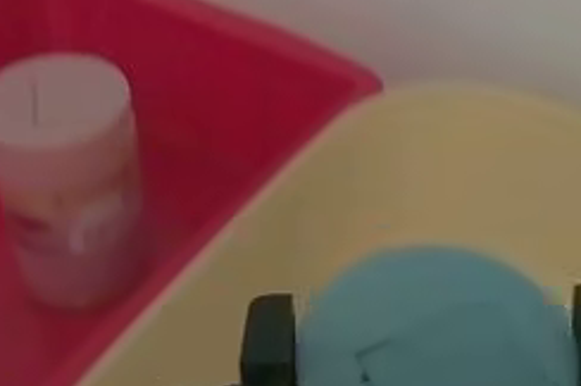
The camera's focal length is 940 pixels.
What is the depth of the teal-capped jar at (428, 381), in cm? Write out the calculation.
Actual size: about 4.8 cm
Edges: (298, 385), (577, 377)
Size in pixels = sqrt((577 - 298)^2 + (385 - 377)^2) = 279 px
Distance = focal length * actual size / size in pixels = 940 * 4.8 / 279 = 16.2 cm
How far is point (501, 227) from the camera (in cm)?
35.6
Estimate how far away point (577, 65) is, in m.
0.384
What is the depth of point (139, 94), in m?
0.411
